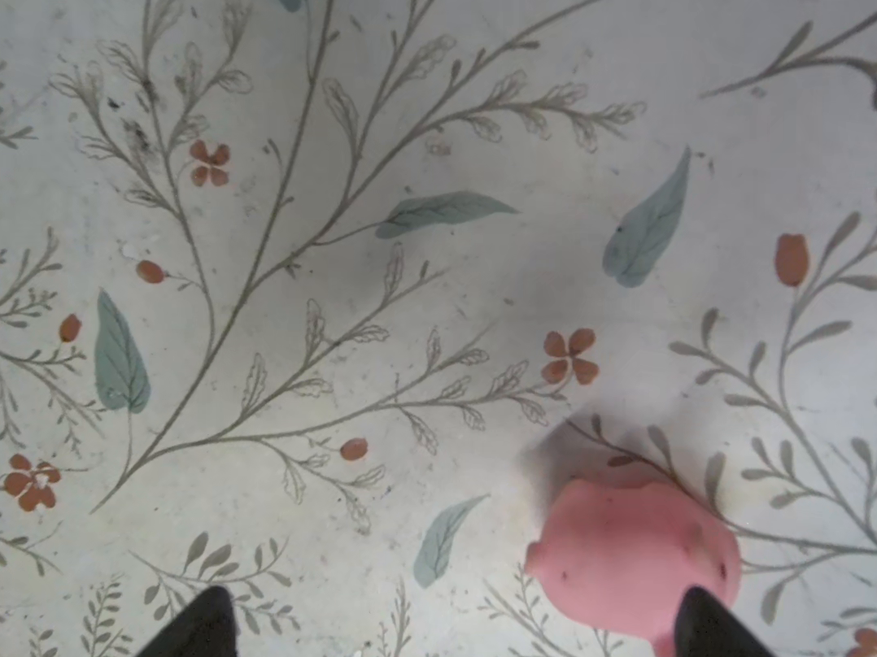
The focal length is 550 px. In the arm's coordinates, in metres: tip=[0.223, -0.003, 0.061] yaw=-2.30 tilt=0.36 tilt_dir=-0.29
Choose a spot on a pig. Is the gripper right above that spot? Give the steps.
Pig: pixel (632, 564)
Going straight down, the gripper lands at: (481, 479)
Gap right in the image ≈ 0.035 m
Gap up in the image ≈ -0.005 m
Image right, in the arm's axes = (cos(yaw), sin(yaw)) = (cos(-2.30), sin(-2.30)) = (-0.666, -0.746)
Image up, in the arm's axes = (-sin(yaw), cos(yaw)) = (0.746, -0.666)
Move = gap right × image right + gap up × image up = 0.035 × (-0.666, -0.746) + (-0.005) × (0.746, -0.666) = (-0.027, -0.023) m
New position = tip + move = (0.223, -0.003) + (-0.027, -0.023) = (0.196, -0.026) m
Distance to move = √((-0.027)² + (-0.023)²) = 0.035 m
Lined up (within 0.02 m)? 0.035 ≥ 0.02, so no
